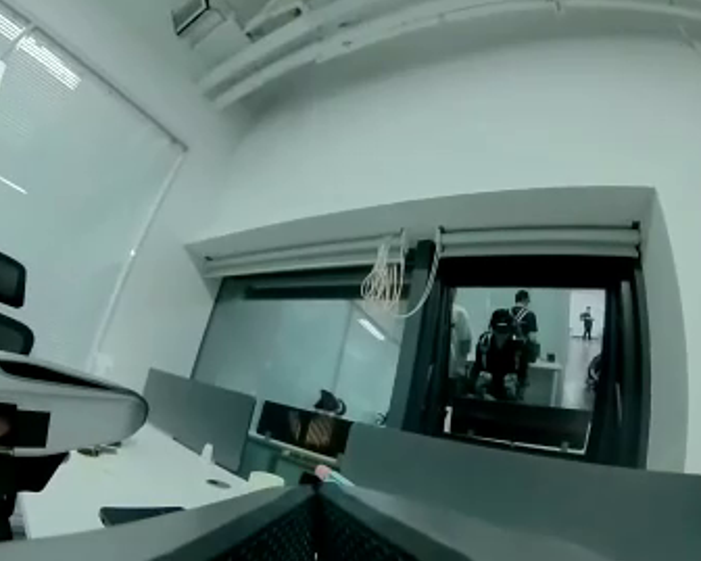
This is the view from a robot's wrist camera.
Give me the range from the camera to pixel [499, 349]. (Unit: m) 1.29
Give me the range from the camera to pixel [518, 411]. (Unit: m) 1.15
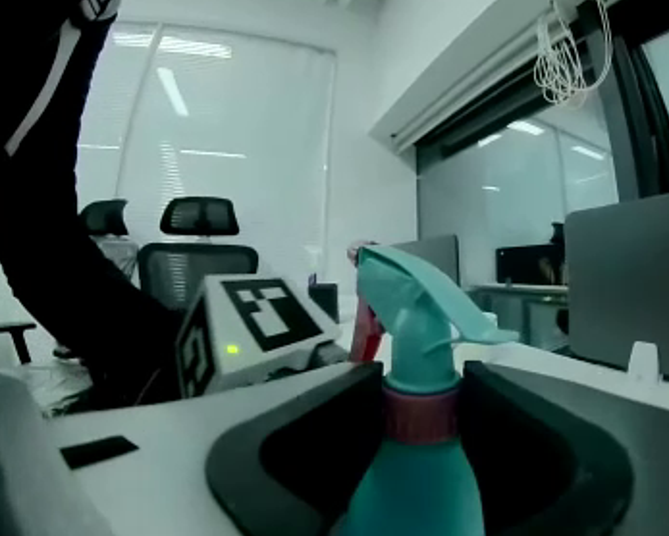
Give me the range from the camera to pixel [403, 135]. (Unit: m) 1.62
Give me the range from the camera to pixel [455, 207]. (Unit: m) 1.77
